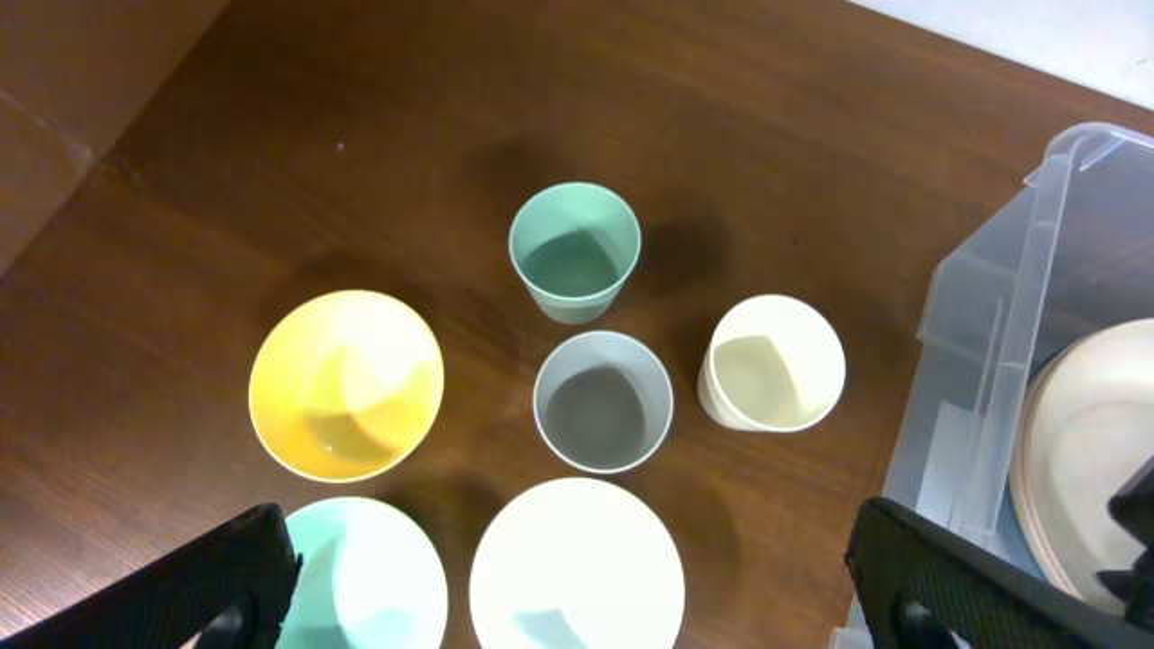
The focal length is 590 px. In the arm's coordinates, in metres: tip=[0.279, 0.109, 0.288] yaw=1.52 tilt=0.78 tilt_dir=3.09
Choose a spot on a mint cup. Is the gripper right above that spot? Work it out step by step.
Mint cup: pixel (574, 233)
Spot straight below the gripper: (574, 524)
Gap right in the picture: about -0.002 m
Gap up in the picture: about 0.188 m
Picture right, in the arm's axes = (cos(yaw), sin(yaw)) = (cos(1.52), sin(1.52)) = (0.051, 0.999)
Picture up, in the arm's axes = (-sin(yaw), cos(yaw)) = (-0.999, 0.051)
Move = gap right * picture right + gap up * picture up = -0.002 * (0.051, 0.999) + 0.188 * (-0.999, 0.051) = (-0.188, 0.008) m
Goal = tip + move = (0.279, 0.109) + (-0.188, 0.008) = (0.091, 0.117) m
Length of the move = sqrt((-0.188)^2 + 0.008^2) = 0.188 m
Lined up (within 0.02 m)? 0.188 >= 0.02, so no
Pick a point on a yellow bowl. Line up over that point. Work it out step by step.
Yellow bowl: pixel (347, 384)
Spot straight below the gripper: (574, 524)
Gap right in the picture: about -0.157 m
Gap up in the picture: about 0.089 m
Picture right, in the arm's axes = (cos(yaw), sin(yaw)) = (cos(1.52), sin(1.52)) = (0.051, 0.999)
Picture up, in the arm's axes = (-sin(yaw), cos(yaw)) = (-0.999, 0.051)
Move = gap right * picture right + gap up * picture up = -0.157 * (0.051, 0.999) + 0.089 * (-0.999, 0.051) = (-0.097, -0.152) m
Goal = tip + move = (0.279, 0.109) + (-0.097, -0.152) = (0.182, -0.043) m
Length of the move = sqrt((-0.097)^2 + (-0.152)^2) = 0.180 m
Lined up to begin with (within 0.02 m)? 0.180 >= 0.02, so no
